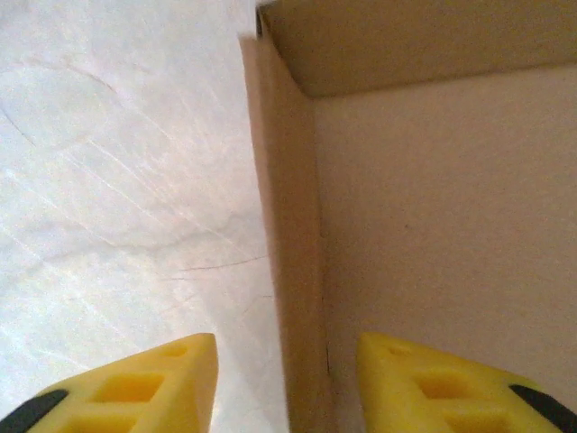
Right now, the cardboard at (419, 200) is 3 inches from the gripper tips.
